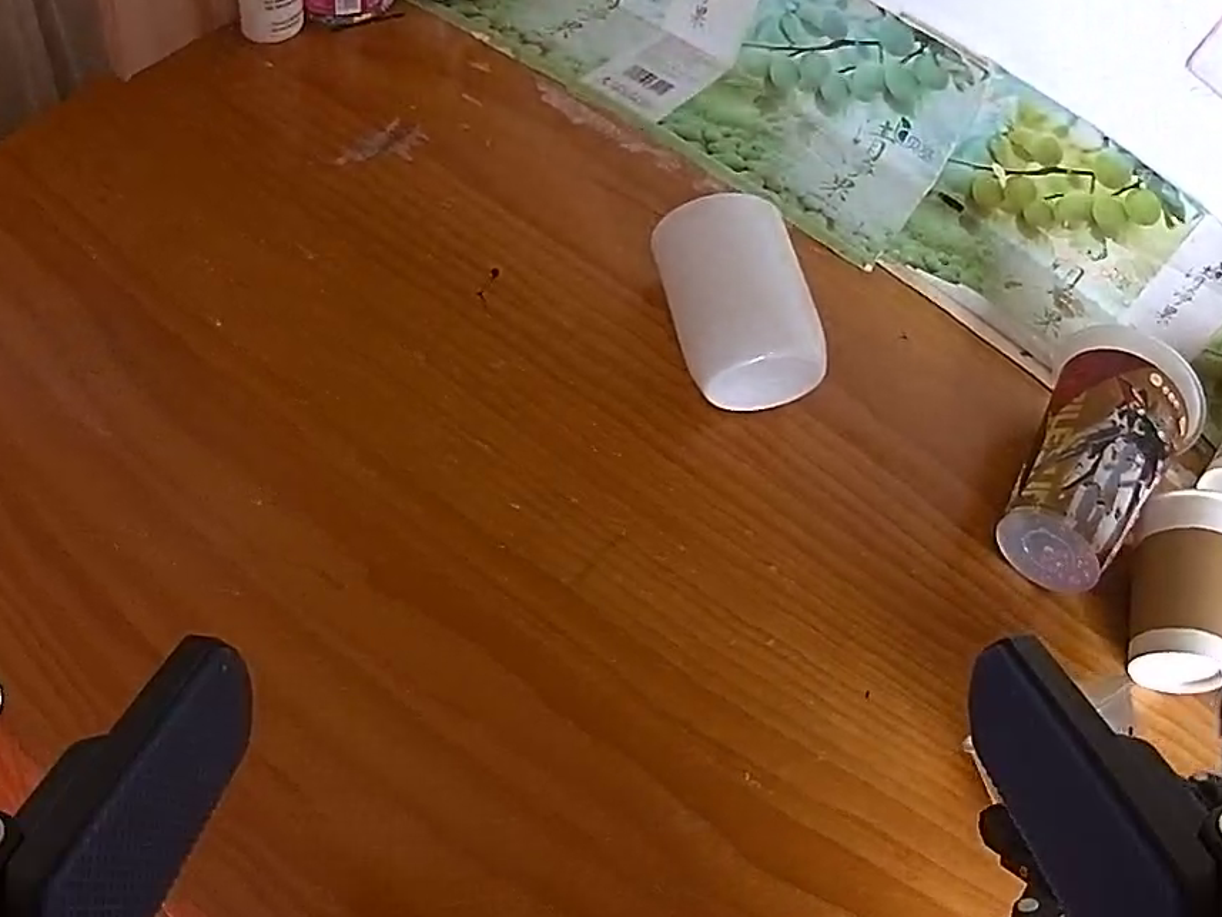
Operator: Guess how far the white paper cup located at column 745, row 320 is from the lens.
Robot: 36.4cm.
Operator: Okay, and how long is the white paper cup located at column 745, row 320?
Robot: Approximately 9.9cm.
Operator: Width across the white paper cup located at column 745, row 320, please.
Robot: Somewhere near 6.1cm.
